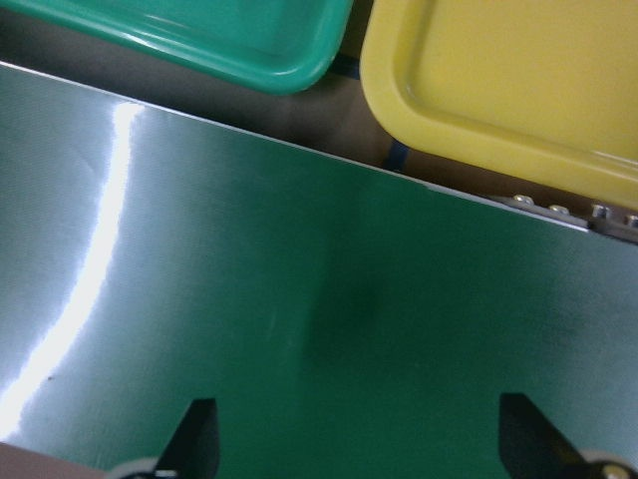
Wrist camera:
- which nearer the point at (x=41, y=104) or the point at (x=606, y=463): the point at (x=606, y=463)
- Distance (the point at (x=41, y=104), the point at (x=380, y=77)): 135 mm
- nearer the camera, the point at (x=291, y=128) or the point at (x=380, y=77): the point at (x=380, y=77)
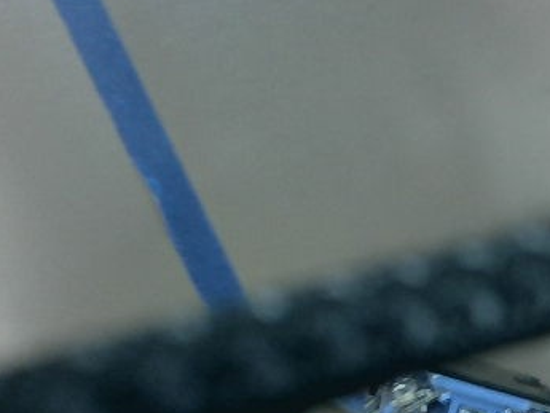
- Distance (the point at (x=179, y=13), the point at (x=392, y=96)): 53 mm
